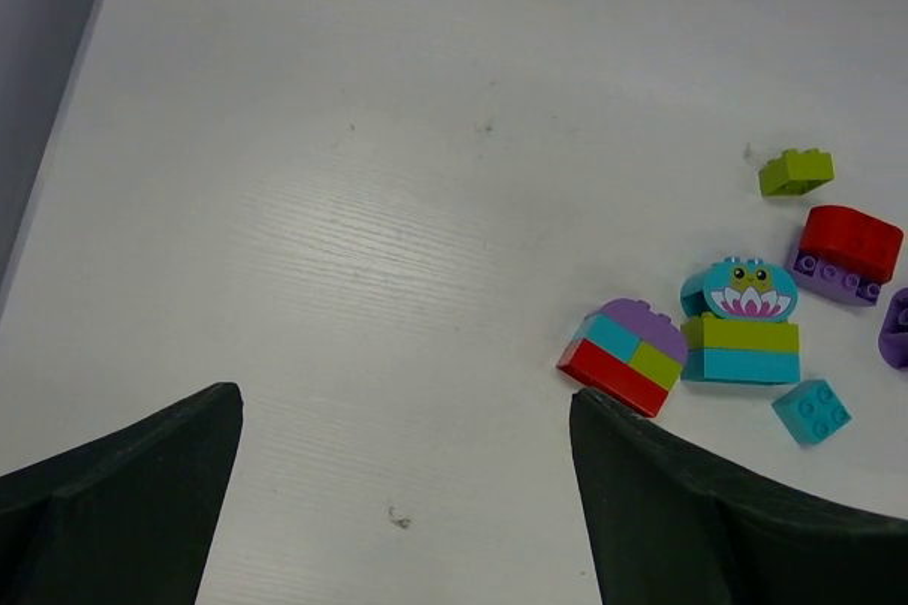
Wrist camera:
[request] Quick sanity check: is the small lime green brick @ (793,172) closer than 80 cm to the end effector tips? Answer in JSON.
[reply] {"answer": true}
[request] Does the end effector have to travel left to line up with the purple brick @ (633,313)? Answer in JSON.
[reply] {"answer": false}
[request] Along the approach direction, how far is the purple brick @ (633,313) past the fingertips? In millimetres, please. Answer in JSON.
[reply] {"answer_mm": 158}
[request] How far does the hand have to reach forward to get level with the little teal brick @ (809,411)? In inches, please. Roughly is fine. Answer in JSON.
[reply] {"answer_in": 5}
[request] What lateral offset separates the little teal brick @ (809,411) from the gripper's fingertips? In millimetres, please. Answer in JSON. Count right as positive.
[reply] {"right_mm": 254}
